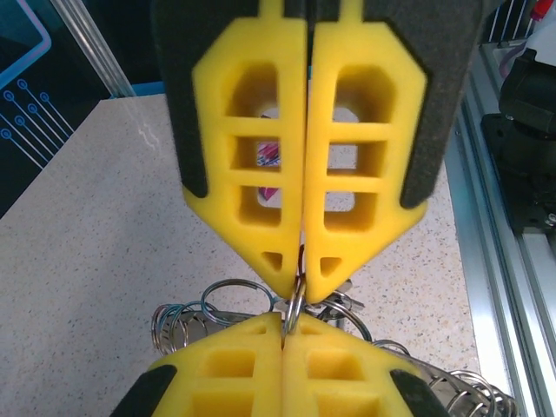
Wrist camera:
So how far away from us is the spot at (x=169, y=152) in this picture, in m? about 0.590 m
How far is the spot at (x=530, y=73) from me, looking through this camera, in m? about 0.314 m
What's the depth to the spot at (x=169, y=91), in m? about 0.062 m
